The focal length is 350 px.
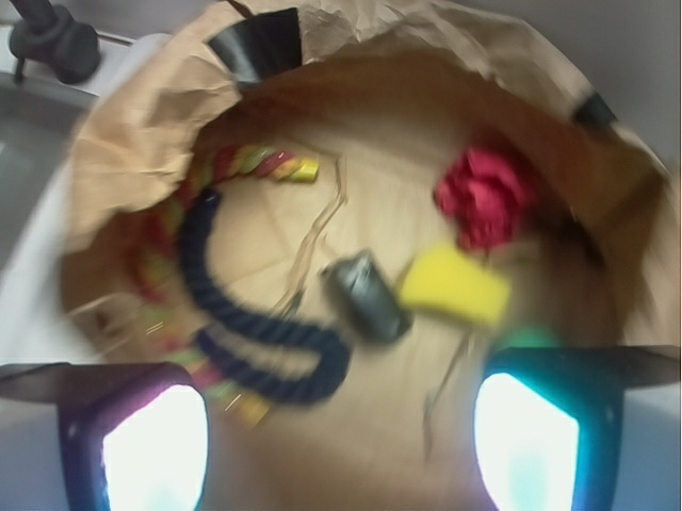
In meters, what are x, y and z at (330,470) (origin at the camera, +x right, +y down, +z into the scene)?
(0.004, 0.118, 0.193)

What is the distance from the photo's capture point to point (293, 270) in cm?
22.0

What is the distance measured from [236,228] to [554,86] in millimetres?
183

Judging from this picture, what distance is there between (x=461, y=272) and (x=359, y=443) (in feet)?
0.37

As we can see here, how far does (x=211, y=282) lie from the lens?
0.686 feet

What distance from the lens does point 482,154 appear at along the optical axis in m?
0.20

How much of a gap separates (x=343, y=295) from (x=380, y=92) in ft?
0.42

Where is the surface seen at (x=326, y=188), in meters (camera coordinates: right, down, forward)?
(0.002, -0.047, 0.231)

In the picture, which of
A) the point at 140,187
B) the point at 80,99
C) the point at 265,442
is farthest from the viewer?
the point at 80,99

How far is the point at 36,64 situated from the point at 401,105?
0.29 metres

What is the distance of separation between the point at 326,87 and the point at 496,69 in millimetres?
99

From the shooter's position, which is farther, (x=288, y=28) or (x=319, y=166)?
(x=319, y=166)

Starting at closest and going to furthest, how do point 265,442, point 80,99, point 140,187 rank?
point 140,187 < point 265,442 < point 80,99

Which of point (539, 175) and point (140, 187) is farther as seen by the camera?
point (539, 175)

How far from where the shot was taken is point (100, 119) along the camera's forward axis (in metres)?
0.12

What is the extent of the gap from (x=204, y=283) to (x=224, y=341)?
0.04m

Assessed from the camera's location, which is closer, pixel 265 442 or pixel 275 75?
pixel 275 75

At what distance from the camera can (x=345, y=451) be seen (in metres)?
0.20

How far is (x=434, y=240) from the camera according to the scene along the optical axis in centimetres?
22.8

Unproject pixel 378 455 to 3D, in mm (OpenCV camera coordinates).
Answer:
(31, 111, 197)

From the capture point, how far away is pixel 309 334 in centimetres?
19.6

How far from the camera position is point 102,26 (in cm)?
25.7

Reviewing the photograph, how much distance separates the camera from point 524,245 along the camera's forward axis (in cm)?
21.6
